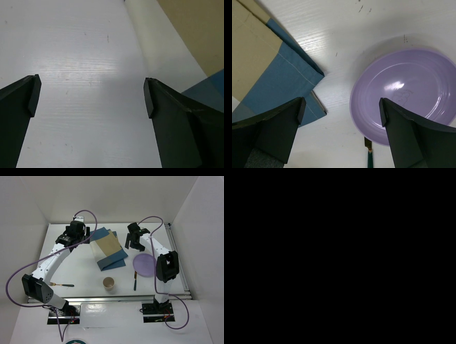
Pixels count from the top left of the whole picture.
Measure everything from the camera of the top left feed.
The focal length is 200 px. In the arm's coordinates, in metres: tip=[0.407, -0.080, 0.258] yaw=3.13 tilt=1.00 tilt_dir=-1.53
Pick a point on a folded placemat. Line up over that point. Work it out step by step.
Folded placemat: pixel (203, 10)
Going straight down, the gripper lands at: (107, 81)
Gap right in the picture ≈ 0.178 m
Gap up in the picture ≈ 0.132 m
Picture right, in the arm's axes = (cos(yaw), sin(yaw)) = (cos(3.13), sin(3.13)) = (-1.000, 0.012)
Picture up, in the arm's axes = (-sin(yaw), cos(yaw)) = (-0.012, -1.000)
Move = gap right × picture right + gap up × picture up = 0.178 × (-1.000, 0.012) + 0.132 × (-0.012, -1.000) = (-0.180, -0.130) m
Goal = tip + move = (0.407, -0.080) + (-0.180, -0.130) = (0.227, -0.210) m
Length of the move = √((-0.180)² + (-0.130)²) = 0.222 m
Lined up to begin with (within 0.02 m)? 0.222 ≥ 0.02, so no
